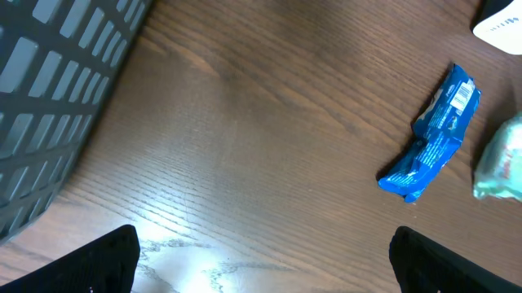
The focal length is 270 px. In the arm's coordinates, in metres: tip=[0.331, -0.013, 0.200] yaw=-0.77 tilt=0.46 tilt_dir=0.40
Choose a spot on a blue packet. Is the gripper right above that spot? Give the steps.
Blue packet: at (431, 133)
Going straight down, the gripper lands at: (226, 171)
Gap right in the image ~ 0.231 m
Gap up in the image ~ 0.044 m
Image right, in the arm's axes = (cos(yaw), sin(yaw)) = (cos(-0.77), sin(-0.77)) = (0.718, -0.696)
Image up, in the arm's axes = (-sin(yaw), cos(yaw)) = (0.696, 0.718)
Move = gap right * image right + gap up * image up = 0.231 * (0.718, -0.696) + 0.044 * (0.696, 0.718) = (0.196, -0.129) m
Goal = tip + move = (0.331, -0.013) + (0.196, -0.129) = (0.527, -0.142) m
Length of the move = sqrt(0.196**2 + (-0.129)**2) = 0.235 m
Lined up (within 0.02 m)? 0.235 >= 0.02, so no
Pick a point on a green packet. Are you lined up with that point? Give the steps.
Green packet: at (502, 159)
Going straight down, the gripper lands at: (226, 171)
Gap right in the image ~ 0.344 m
Gap up in the image ~ 0.013 m
Image right, in the arm's axes = (cos(yaw), sin(yaw)) = (cos(-0.77), sin(-0.77)) = (0.718, -0.696)
Image up, in the arm's axes = (-sin(yaw), cos(yaw)) = (0.696, 0.718)
Move = gap right * image right + gap up * image up = 0.344 * (0.718, -0.696) + 0.013 * (0.696, 0.718) = (0.256, -0.230) m
Goal = tip + move = (0.331, -0.013) + (0.256, -0.230) = (0.587, -0.243) m
Length of the move = sqrt(0.256**2 + (-0.230)**2) = 0.344 m
Lined up (within 0.02 m)? 0.344 >= 0.02, so no
